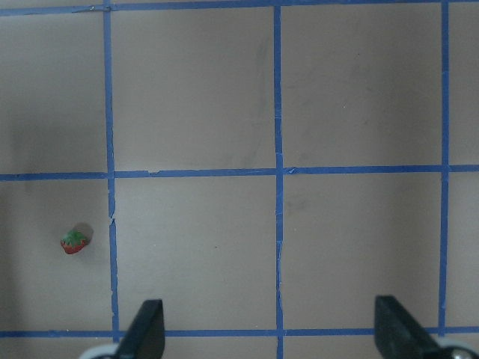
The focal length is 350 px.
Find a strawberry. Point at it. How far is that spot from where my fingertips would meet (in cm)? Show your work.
Where the fingertips would meet: at (267, 305), depth ≈ 16.0 cm
Strawberry: at (73, 242), depth ≈ 48.3 cm
Forward = object depth − fingertip depth = 48.3 − 16.0 = 32.3 cm
Right of the fingertips ≈ -24.4 cm
Down from the fingertips ≈ 2.9 cm
Straight-line distance = √(forward² + right² + down²) = √(32.3² + (-24.4)² + 2.9²) = 40.6 cm
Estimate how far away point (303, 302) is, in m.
0.51
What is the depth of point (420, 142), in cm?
49.5
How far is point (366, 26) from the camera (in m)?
0.49
